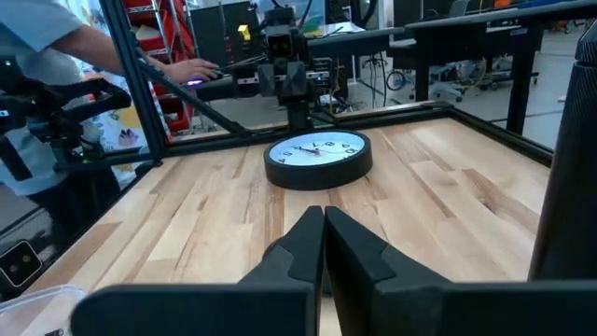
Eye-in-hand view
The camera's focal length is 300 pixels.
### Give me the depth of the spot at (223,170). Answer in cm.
Along the camera's viewing axis, the spot at (223,170) is 63.6 cm out.

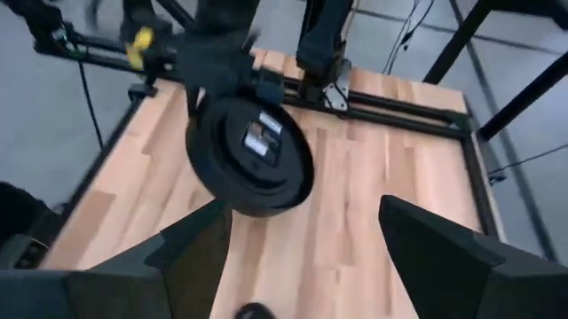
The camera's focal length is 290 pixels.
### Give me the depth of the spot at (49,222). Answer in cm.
Along the camera's viewing axis, the spot at (49,222) is 44.5 cm out.

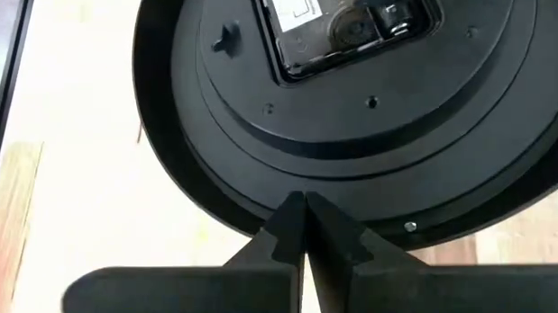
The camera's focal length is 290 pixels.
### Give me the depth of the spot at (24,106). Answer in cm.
Along the camera's viewing axis, the spot at (24,106) is 22.7 cm out.

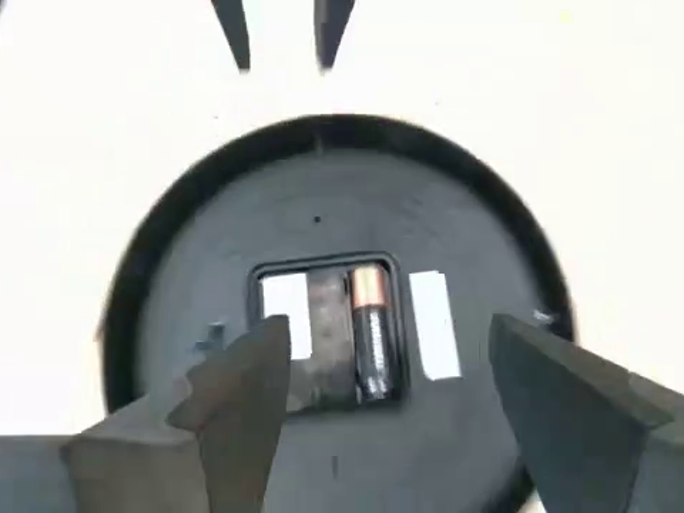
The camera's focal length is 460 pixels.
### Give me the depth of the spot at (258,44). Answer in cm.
Along the camera's viewing axis, the spot at (258,44) is 27.3 cm out.

